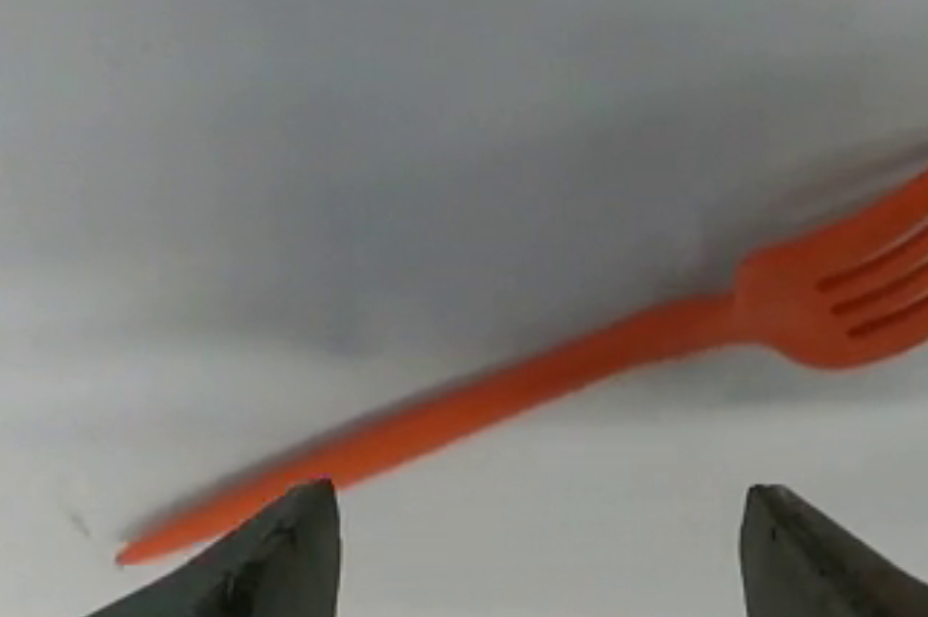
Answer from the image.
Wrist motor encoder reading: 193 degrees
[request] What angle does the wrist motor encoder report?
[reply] The wrist motor encoder reports 193 degrees.
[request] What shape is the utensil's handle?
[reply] Long, thin and tapered
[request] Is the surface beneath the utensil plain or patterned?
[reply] Plain, with soft shadows
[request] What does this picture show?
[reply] An orange fork lies on a plain pale grey surface, with two dark gripper fingertips at the bottom edge.
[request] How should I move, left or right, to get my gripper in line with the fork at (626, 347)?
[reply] Right, as far as I can tell.
